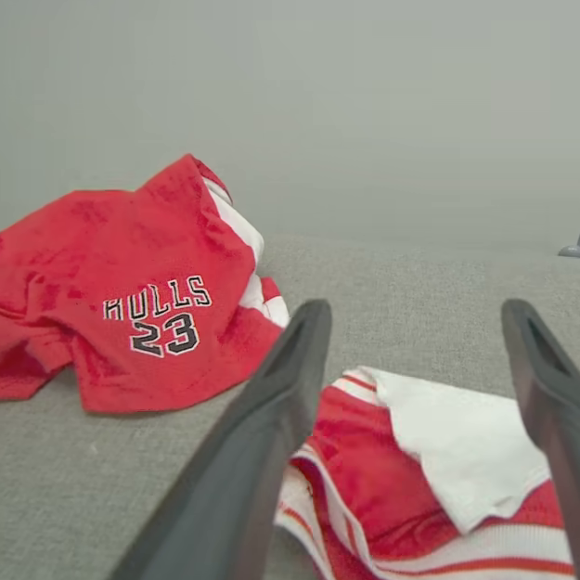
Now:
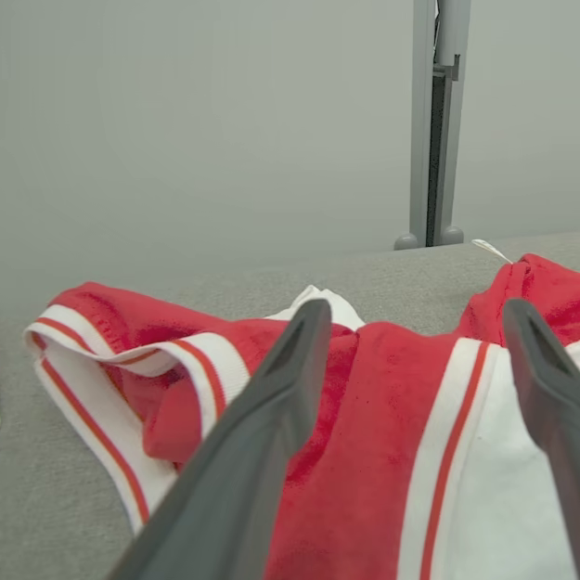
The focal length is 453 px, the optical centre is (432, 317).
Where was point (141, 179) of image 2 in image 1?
[356, 150]
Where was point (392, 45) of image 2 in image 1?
out of view
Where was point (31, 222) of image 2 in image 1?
[259, 170]
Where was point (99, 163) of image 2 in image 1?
[327, 130]
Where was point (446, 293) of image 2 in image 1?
out of view
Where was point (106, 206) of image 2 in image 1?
[321, 168]
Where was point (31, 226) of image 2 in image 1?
[258, 174]
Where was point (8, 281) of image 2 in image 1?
hidden
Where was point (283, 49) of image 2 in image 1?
[510, 51]
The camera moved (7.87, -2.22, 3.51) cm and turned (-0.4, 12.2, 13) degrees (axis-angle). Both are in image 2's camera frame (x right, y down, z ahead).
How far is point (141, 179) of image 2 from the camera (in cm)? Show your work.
Match in image 1: (356, 150)
Lens distortion: too large to triangulate
Estimated depth ~ 56.5 cm
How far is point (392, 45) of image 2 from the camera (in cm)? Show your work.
Match in image 1: out of view, so can't triangulate
Estimated depth ~ 57.6 cm
